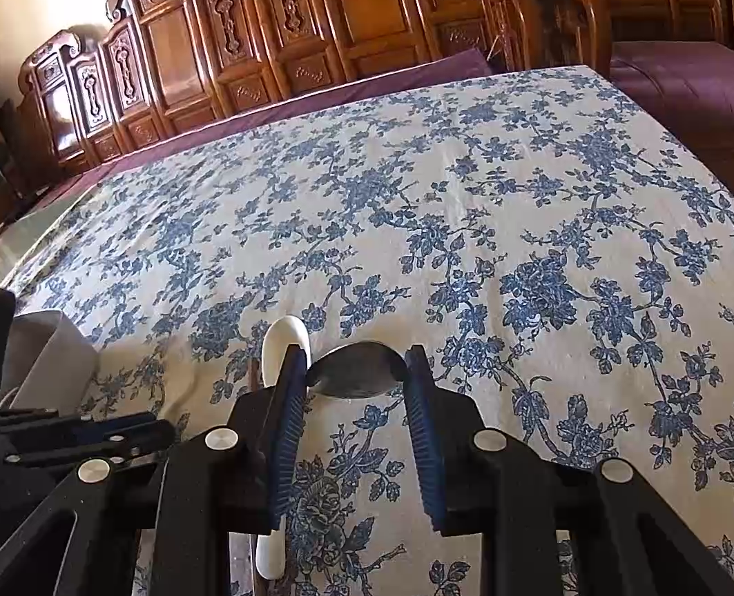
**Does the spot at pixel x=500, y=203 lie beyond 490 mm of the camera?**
no

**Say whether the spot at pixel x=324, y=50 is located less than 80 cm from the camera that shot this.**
no

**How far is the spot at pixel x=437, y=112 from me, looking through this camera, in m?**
approx. 0.504 m

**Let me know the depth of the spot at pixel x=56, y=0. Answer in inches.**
approx. 43.0 in

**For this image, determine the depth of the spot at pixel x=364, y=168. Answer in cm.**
approx. 43.5 cm

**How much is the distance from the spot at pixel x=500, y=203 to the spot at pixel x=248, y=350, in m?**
approx. 0.223 m

